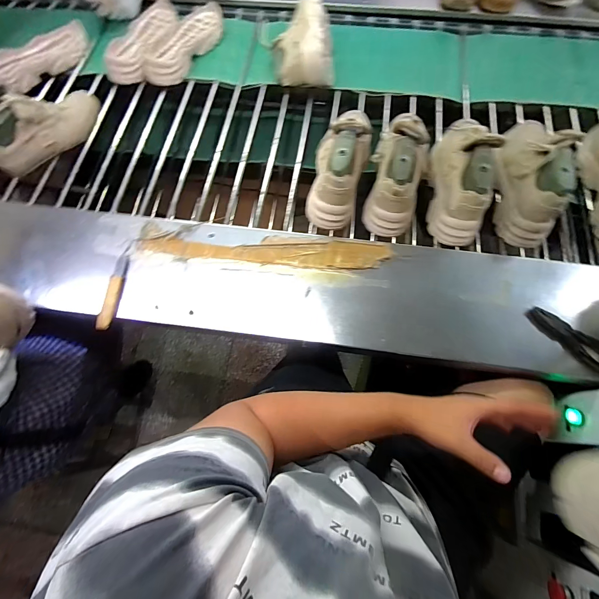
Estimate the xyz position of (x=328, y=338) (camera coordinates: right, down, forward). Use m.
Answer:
(0.056, 0.075, 0.624)

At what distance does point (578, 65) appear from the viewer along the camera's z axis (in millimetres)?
998

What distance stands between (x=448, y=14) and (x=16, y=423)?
1675 millimetres

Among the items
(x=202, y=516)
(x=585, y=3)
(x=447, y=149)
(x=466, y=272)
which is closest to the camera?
(x=202, y=516)

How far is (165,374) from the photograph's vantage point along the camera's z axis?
1354 mm

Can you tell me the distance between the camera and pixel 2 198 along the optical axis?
2.714 feet

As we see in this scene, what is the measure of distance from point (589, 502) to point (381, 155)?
67.1 centimetres

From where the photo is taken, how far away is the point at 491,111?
90.1 centimetres

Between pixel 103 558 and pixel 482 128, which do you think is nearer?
pixel 103 558

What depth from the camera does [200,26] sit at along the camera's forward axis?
1.02 m

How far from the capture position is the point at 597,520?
282 millimetres

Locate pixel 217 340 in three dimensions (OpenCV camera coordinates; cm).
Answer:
(-35.3, 17.8, 138.7)

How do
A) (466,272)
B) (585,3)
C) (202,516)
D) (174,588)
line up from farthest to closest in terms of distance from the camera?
(585,3), (466,272), (202,516), (174,588)

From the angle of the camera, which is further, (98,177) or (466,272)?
(98,177)

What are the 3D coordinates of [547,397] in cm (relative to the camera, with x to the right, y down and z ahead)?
(46.9, 18.6, 60.8)

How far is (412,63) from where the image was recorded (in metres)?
0.97

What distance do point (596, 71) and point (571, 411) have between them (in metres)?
1.05

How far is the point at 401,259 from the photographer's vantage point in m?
0.67

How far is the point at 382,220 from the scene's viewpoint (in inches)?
28.60

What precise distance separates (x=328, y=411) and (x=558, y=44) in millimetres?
1372

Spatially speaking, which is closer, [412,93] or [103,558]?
[103,558]

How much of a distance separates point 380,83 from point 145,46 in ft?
2.32

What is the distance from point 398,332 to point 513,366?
225mm
